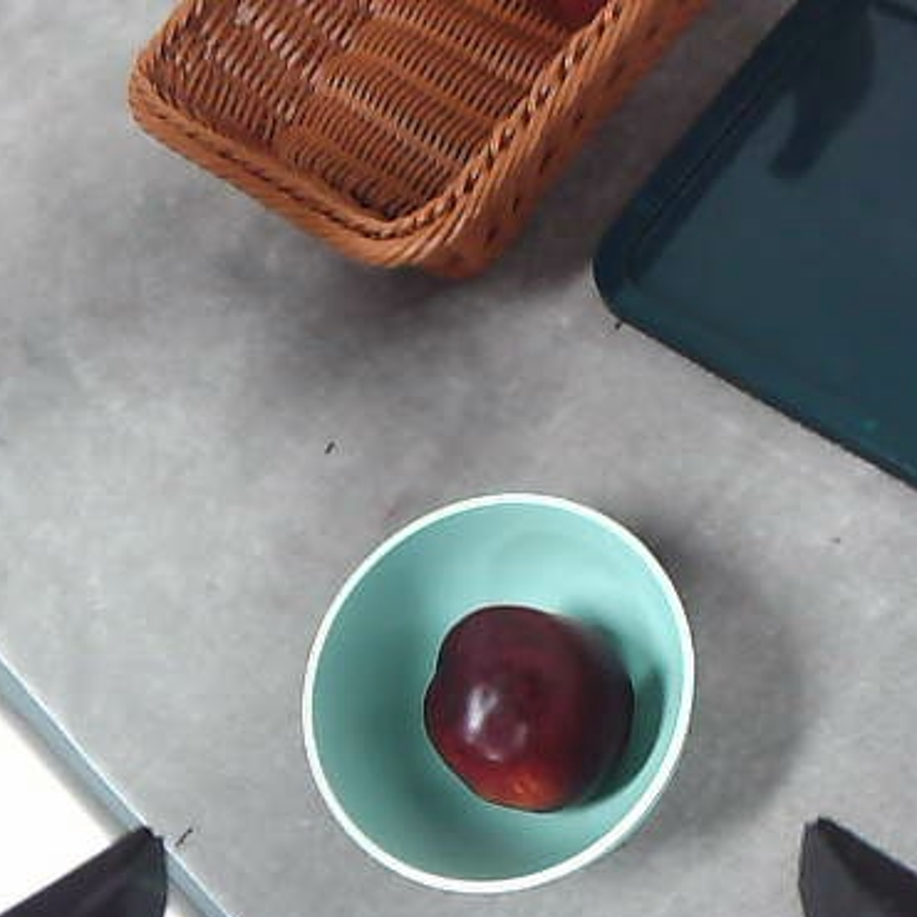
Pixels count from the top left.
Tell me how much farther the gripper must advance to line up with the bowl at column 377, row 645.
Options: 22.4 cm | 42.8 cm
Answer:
22.4 cm
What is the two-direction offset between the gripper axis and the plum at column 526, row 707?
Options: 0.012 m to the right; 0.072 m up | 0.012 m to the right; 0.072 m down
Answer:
0.012 m to the right; 0.072 m down
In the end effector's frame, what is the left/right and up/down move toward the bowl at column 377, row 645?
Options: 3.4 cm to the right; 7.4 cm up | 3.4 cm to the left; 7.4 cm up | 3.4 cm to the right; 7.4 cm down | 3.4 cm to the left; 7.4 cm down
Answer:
3.4 cm to the left; 7.4 cm down
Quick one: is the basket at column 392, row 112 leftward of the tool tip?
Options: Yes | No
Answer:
Yes
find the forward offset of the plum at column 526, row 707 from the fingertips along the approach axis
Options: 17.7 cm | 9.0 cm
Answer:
17.7 cm
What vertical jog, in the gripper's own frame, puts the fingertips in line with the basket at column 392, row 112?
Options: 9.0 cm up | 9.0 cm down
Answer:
9.0 cm up
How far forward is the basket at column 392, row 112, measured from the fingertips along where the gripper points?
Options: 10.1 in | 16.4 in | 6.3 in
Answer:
16.4 in
